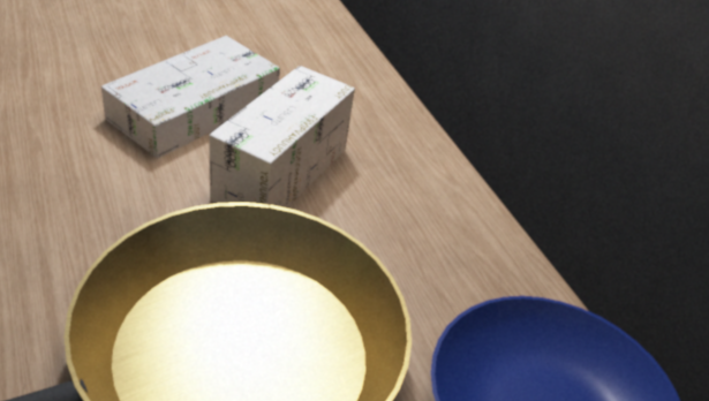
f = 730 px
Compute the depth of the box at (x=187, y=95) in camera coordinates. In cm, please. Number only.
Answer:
71.2
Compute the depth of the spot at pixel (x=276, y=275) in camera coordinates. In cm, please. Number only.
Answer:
59.6
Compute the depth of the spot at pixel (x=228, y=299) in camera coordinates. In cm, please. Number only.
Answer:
57.1
